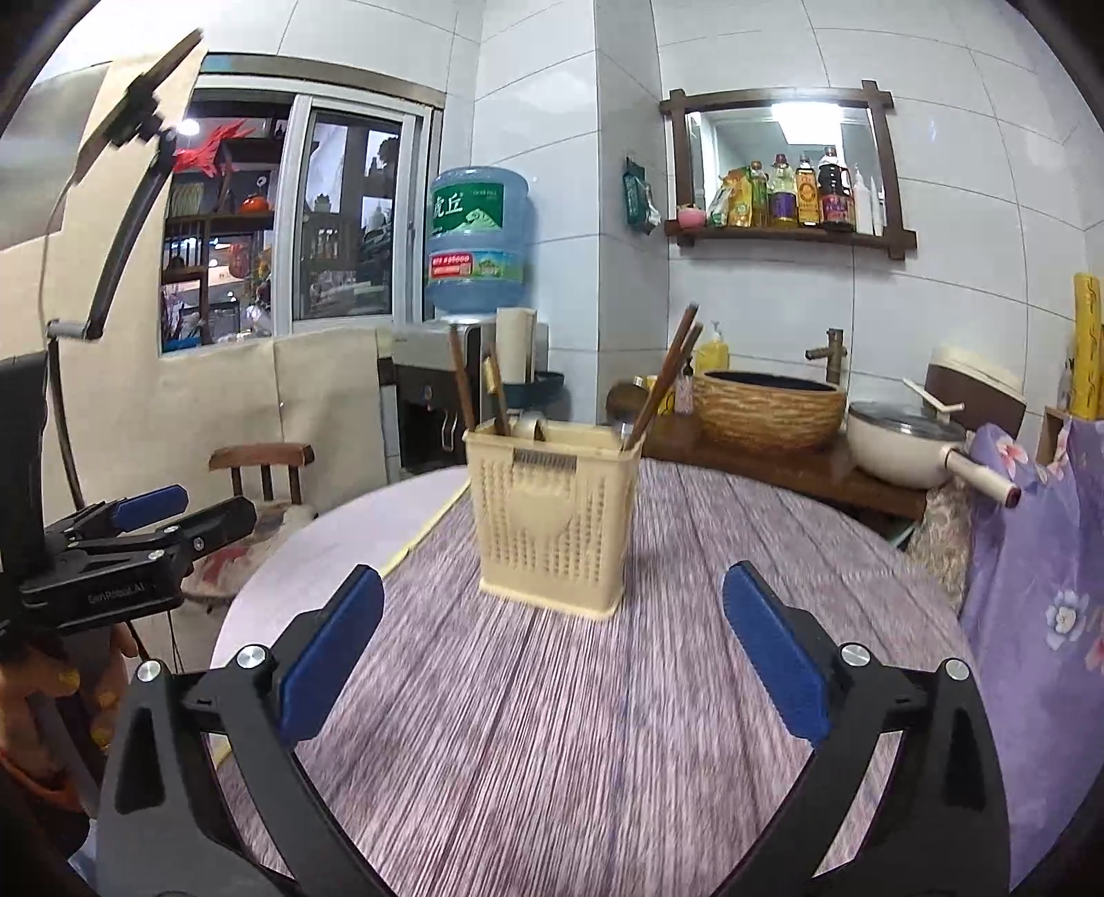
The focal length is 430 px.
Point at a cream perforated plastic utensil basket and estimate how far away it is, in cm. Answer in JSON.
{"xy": [553, 506], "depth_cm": 33.3}
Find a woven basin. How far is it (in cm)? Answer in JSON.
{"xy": [757, 412], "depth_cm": 77.6}
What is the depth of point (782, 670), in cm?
7.4
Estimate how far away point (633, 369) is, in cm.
116.1
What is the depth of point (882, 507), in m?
0.606
